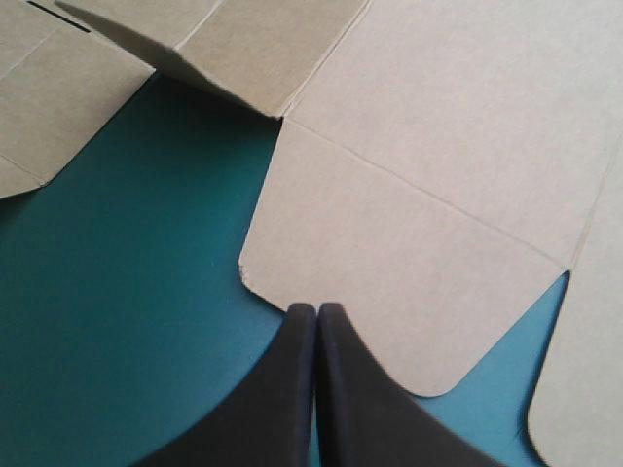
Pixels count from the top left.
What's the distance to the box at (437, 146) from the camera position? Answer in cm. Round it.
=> 29 cm
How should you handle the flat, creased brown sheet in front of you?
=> Grip it gently by an edge or flap and fold it only along its creases, so that it doesn't bend or tear elsewhere.
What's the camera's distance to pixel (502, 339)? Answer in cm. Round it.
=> 24 cm
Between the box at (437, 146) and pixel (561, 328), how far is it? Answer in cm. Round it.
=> 12 cm
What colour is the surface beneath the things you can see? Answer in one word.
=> Teal
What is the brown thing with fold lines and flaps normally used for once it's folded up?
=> It's normally folded into a box for holding or shipping things.
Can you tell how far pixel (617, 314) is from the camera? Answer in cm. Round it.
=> 24 cm
